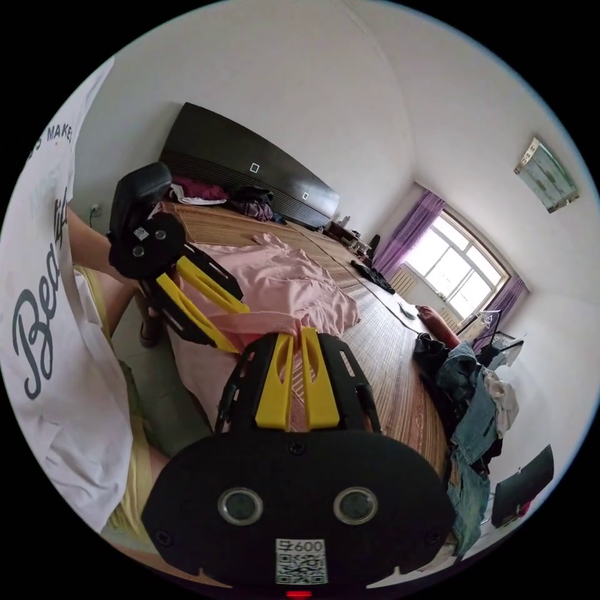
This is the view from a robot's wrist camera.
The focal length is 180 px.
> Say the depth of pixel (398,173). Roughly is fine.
Roughly 3.7 m from the viewpoint.
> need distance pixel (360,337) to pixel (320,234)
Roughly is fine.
roughly 2.4 m
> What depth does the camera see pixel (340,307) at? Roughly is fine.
Roughly 1.0 m.
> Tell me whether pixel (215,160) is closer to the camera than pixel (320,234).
Yes.
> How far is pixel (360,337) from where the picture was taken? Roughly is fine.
Maybe 0.9 m.
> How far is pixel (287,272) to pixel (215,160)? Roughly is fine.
1.6 m or so.
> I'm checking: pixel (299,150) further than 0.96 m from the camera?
Yes.
